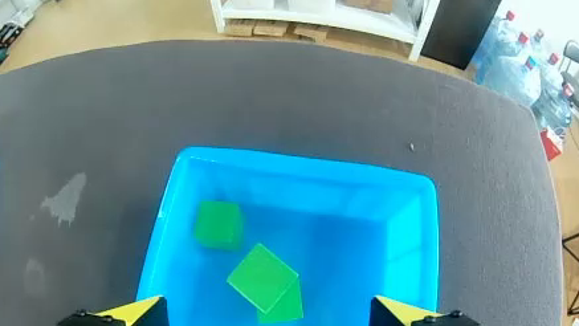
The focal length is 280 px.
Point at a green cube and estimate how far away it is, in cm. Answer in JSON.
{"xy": [219, 228], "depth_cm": 20.6}
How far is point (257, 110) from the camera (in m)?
0.272
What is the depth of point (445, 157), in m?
0.243
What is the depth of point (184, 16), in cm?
153.6
